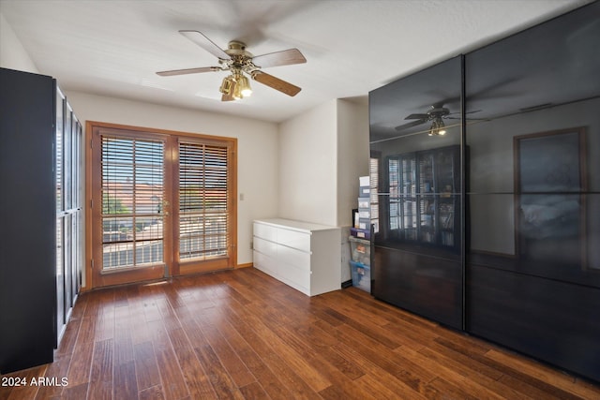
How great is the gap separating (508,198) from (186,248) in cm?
403

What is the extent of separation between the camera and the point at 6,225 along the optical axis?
1870 millimetres

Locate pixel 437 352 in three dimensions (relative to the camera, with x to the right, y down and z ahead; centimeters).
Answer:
(110, 122, 219)

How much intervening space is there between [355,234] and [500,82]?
85.7 inches

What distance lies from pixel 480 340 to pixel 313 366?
149cm

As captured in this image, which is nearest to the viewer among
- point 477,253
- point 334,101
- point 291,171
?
point 477,253

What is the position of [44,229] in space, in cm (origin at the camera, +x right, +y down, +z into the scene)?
(-184, 21, 198)

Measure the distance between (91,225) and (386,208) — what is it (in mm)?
3742

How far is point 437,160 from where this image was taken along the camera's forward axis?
2.62 meters

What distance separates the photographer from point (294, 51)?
1.94 meters

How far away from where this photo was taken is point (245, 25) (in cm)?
212

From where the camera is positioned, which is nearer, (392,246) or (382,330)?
(382,330)

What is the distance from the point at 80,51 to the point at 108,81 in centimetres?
71

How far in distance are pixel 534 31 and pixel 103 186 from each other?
4.74 m

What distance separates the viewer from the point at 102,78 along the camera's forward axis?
3.04 meters

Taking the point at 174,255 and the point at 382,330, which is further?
the point at 174,255

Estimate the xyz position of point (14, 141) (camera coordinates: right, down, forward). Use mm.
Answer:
(-1969, -401, 1896)

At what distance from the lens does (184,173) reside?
4.16m

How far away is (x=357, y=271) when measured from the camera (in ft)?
12.0

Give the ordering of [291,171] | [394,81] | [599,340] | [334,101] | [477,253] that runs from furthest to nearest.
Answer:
[291,171] → [334,101] → [394,81] → [477,253] → [599,340]

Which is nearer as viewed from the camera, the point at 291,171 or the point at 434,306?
the point at 434,306

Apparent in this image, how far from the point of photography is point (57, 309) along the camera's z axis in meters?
2.10

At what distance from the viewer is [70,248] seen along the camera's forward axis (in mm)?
2713
